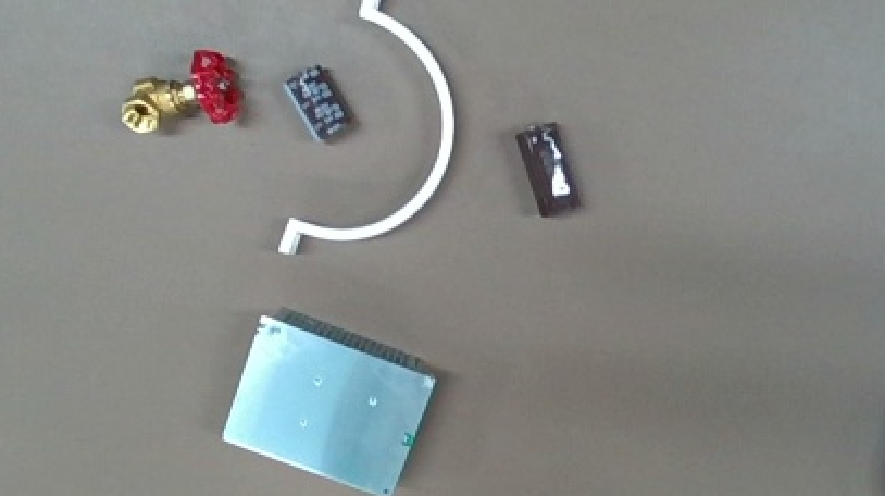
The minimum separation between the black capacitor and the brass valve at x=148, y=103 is 22.3 centimetres.
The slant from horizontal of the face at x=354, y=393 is 1 degree.
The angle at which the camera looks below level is 81 degrees.
